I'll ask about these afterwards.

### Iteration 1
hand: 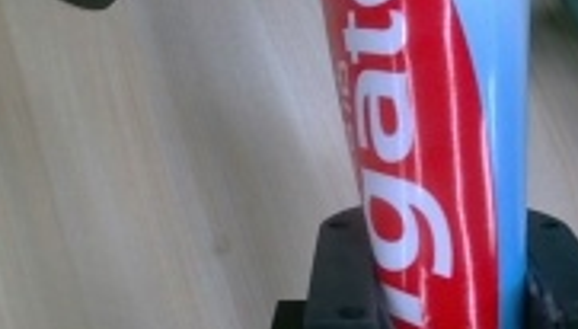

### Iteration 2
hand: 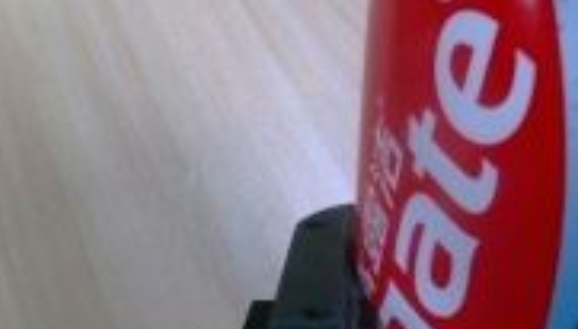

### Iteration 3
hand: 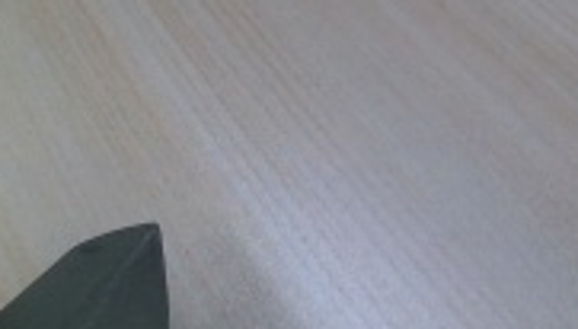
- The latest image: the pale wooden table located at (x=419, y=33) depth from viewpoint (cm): 14
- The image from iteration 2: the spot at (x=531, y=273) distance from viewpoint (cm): 7
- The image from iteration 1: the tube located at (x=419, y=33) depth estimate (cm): 8
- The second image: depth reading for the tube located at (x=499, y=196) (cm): 6
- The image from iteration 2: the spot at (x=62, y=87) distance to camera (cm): 26
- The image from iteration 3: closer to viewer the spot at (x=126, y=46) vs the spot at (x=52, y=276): spot at (x=52, y=276)
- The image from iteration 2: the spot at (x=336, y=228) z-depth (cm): 10
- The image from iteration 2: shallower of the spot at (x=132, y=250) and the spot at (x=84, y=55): spot at (x=132, y=250)
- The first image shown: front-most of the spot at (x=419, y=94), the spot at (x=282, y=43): spot at (x=419, y=94)
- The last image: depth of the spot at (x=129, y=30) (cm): 14
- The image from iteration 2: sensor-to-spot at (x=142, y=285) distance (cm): 21
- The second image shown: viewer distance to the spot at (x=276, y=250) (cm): 21
